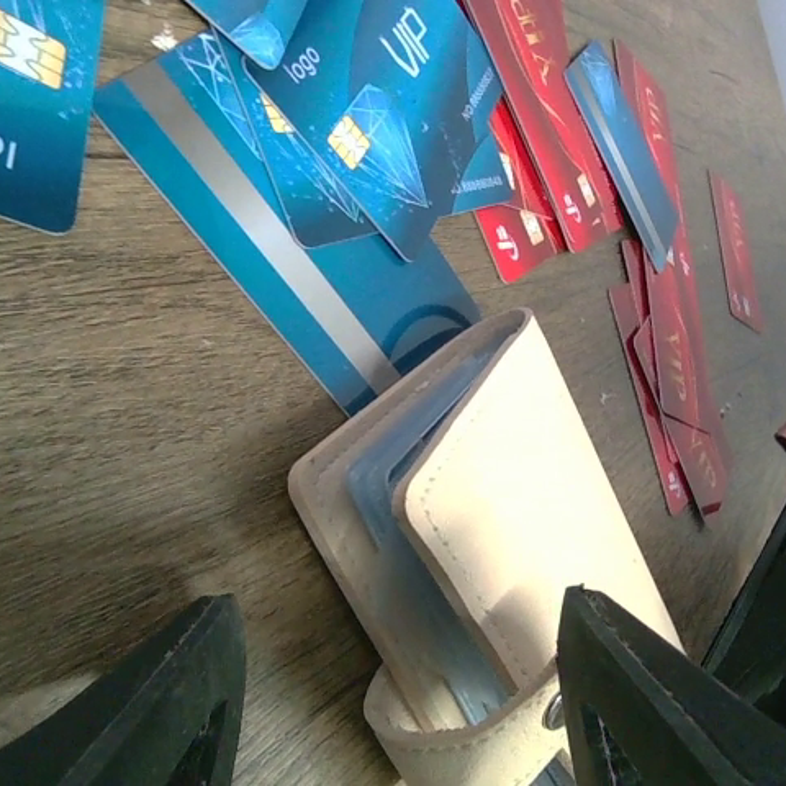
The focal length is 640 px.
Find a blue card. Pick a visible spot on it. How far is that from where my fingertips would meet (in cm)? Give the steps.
Where the fingertips would meet: at (402, 632), depth ≈ 9.5 cm
Blue card: at (608, 113), depth ≈ 24.8 cm
Ahead = object depth − fingertip depth = 24.8 − 9.5 = 15.3 cm
Right of the fingertips ≈ 8.1 cm
Down from the fingertips ≈ -14.6 cm
Distance = √(ahead² + right² + down²) = √(15.3² + 8.1² + (-14.6)²) = 22.6 cm
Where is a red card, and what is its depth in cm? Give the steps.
Location: (742, 293)
Opposite edges: (721, 177), (749, 326)
Apparent span = √((749 − 721)² + (326 − 177)²) = 152 px
Physical span ≈ 8.8 cm
Distance = focal length × physical span / apparent span = 640 × 8.8 / 152 = 37.1 cm
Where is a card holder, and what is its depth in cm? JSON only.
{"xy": [459, 503], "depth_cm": 10.6}
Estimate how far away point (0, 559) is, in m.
0.080
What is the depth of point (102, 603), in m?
0.088
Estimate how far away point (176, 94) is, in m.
0.111
